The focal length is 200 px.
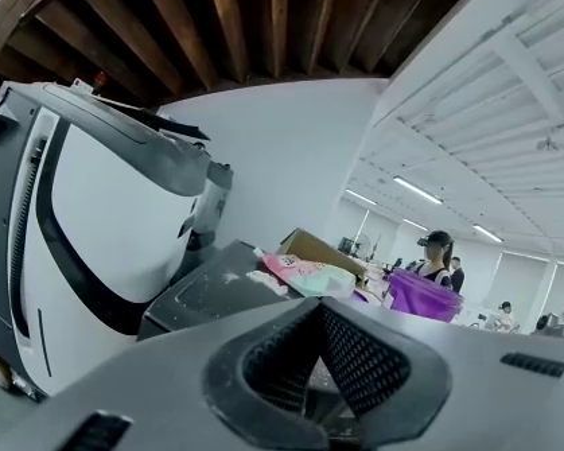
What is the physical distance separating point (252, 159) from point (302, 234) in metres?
0.727

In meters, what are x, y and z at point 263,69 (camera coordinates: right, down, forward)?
(-0.185, -1.202, 1.322)

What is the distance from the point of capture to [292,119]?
4.777 feet

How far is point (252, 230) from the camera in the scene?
5.141 ft

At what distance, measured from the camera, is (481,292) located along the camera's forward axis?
3.595 metres

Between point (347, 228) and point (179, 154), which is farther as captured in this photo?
point (347, 228)

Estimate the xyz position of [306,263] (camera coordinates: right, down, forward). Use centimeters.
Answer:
(6.8, 11.0, 58.8)

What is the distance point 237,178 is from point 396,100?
1.583m

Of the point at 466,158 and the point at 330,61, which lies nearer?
the point at 330,61

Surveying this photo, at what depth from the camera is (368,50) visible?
111.8cm

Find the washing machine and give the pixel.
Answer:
[100,212]

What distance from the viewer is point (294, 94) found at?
4.673 ft

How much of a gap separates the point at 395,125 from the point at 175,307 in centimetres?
272.2

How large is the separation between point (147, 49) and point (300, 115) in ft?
3.842

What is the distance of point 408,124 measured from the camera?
197.7 centimetres

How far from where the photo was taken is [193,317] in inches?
10.97

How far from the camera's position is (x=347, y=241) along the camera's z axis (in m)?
4.829

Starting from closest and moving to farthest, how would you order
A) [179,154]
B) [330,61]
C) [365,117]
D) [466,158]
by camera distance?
[179,154] → [330,61] → [365,117] → [466,158]
